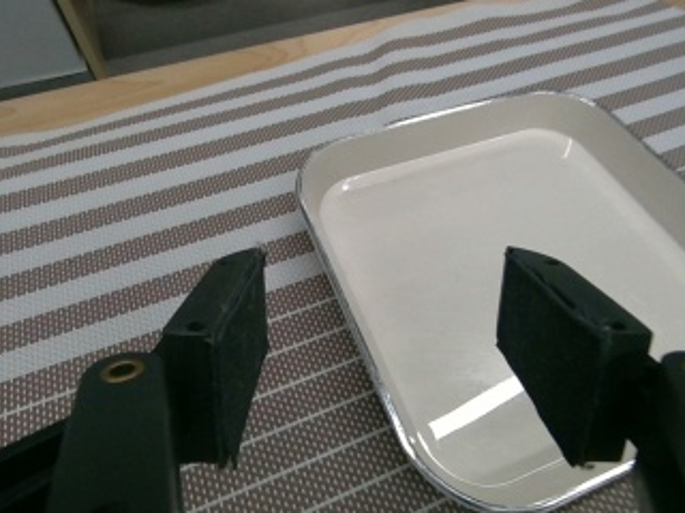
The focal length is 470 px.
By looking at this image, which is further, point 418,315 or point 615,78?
point 615,78

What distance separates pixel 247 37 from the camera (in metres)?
1.349

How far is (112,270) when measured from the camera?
182mm

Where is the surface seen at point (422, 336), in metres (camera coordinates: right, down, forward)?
(0.029, 0.029, 0.167)

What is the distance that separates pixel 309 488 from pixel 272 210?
110 millimetres

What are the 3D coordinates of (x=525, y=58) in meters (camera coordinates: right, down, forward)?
(0.105, -0.114, 0.267)

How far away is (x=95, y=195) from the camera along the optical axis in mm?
203

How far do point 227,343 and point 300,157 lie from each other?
0.158 m

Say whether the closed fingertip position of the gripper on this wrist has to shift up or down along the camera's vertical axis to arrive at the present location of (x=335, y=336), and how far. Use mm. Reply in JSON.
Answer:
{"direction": "down", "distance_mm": 21}

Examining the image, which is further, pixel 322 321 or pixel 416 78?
pixel 416 78

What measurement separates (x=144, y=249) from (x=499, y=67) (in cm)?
21.2

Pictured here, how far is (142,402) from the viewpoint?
0.194ft

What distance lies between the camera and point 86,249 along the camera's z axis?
0.187 m

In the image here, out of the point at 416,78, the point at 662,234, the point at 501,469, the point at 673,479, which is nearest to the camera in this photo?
the point at 673,479

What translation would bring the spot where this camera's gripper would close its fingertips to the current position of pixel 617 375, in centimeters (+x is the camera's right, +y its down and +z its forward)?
(3.3, 1.0, -4.4)

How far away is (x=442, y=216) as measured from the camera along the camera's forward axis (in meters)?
0.198

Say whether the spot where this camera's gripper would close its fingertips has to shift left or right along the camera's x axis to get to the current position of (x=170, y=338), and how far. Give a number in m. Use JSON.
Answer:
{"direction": "left", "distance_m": 0.034}

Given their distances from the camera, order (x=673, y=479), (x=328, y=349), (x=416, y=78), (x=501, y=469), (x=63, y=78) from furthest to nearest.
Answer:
1. (x=63, y=78)
2. (x=416, y=78)
3. (x=328, y=349)
4. (x=501, y=469)
5. (x=673, y=479)

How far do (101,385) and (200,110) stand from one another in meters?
0.208

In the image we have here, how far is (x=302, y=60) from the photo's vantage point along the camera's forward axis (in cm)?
27.5

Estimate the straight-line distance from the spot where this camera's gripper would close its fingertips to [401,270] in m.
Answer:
0.070

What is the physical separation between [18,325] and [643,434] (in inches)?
7.53

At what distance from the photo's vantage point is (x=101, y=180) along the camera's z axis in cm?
20.8

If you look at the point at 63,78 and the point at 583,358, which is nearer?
the point at 583,358

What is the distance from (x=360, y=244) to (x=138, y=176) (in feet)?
0.353

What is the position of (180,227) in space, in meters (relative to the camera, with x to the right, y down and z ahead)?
(-0.068, -0.012, 0.195)

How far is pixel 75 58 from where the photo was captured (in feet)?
3.664
